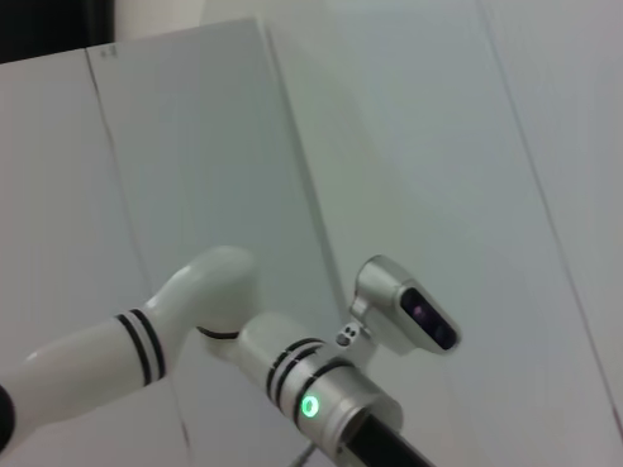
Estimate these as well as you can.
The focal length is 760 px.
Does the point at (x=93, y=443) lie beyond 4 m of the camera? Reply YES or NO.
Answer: NO
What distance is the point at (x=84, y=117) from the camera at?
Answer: Maybe 1.66 m.
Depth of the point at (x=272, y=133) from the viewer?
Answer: It's roughly 1.69 m from the lens.
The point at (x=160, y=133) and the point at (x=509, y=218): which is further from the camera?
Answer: The farther one is the point at (x=160, y=133).
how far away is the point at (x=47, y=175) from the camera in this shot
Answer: I'd estimate 1.63 m.
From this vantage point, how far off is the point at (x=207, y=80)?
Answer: 1.70 m.
